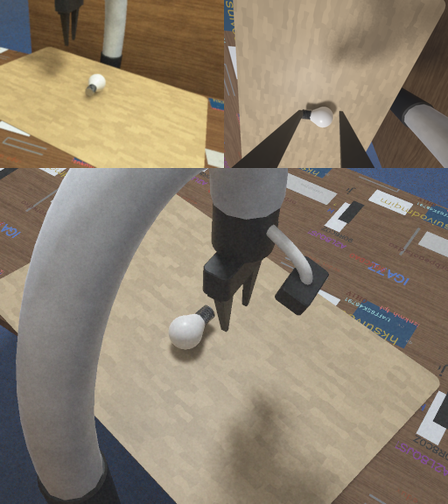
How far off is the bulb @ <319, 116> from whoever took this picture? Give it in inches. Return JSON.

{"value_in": 9.4}

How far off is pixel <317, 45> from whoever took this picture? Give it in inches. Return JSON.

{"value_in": 8.9}

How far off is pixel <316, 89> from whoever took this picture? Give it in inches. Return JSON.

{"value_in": 10.4}

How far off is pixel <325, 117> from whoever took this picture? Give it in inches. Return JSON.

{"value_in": 9.4}

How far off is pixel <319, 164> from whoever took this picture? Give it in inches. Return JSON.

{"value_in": 14.6}

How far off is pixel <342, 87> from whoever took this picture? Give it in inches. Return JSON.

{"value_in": 10.4}

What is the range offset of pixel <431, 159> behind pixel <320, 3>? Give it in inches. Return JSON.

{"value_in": 9.6}

